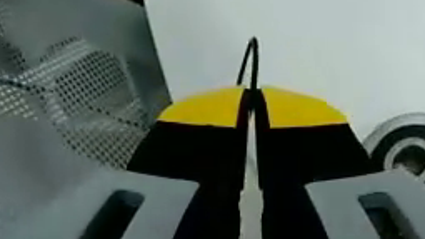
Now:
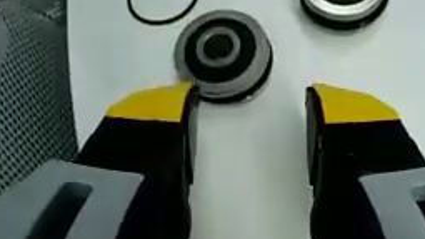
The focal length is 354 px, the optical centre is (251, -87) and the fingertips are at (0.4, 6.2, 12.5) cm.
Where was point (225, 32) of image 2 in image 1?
[415, 142]
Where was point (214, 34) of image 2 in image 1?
[403, 147]
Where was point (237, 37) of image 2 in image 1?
out of view
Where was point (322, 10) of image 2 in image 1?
out of view
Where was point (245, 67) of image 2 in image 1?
out of view
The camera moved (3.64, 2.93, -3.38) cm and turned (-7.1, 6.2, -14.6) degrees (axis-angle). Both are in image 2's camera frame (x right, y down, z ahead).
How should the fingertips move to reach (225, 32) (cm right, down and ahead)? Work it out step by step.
In image 1: (415, 142)
Lens distortion: too large to triangulate
Depth by eye ≈ 14.8 cm
Right of the camera ≈ -1.1 cm
Down from the camera ≈ 5.2 cm
Offset = (right, down, depth) - fingertips = (-1.1, 5.2, 14.8) - (0.4, 6.2, 12.5) = (-1.5, -1.0, 2.3) cm
Between the fingers? no
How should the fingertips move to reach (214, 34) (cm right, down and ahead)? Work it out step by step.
In image 1: (403, 147)
Lens distortion: too large to triangulate
Depth by eye ≈ 14.8 cm
Right of the camera ≈ -1.6 cm
Down from the camera ≈ 5.3 cm
Offset = (right, down, depth) - fingertips = (-1.6, 5.3, 14.8) - (0.4, 6.2, 12.5) = (-2.0, -0.9, 2.3) cm
Between the fingers? no
